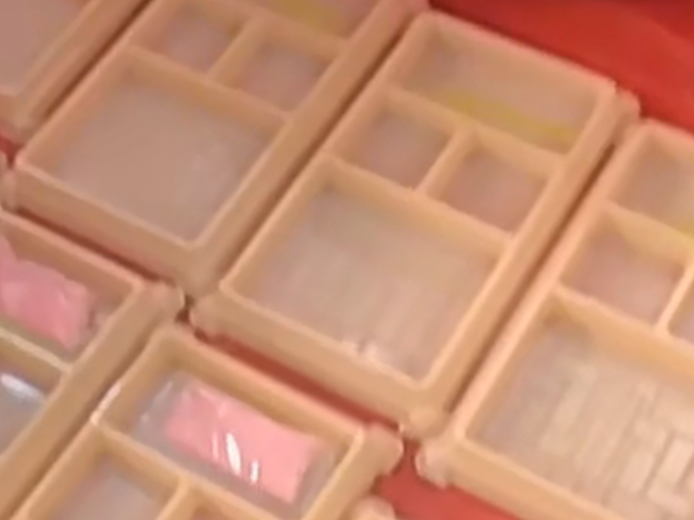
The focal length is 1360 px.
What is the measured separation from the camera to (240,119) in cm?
42.5

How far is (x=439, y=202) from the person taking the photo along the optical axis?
1.356 feet

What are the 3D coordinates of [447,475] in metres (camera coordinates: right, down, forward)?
(0.027, 0.058, 0.364)

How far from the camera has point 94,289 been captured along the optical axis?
39.3 cm

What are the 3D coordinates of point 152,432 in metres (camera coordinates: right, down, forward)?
(-0.053, 0.047, 0.367)

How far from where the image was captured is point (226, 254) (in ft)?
1.307

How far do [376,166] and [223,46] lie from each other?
0.069 meters

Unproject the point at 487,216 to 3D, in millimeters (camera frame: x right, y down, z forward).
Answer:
(42, -13, 414)

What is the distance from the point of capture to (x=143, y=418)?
0.369m

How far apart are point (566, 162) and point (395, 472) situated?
0.108m

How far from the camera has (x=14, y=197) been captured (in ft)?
1.359

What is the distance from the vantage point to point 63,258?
0.396 meters

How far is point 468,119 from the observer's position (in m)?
0.425

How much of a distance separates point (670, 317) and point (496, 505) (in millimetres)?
74

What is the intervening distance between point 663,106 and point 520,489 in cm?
14.6

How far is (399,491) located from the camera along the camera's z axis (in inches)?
14.30
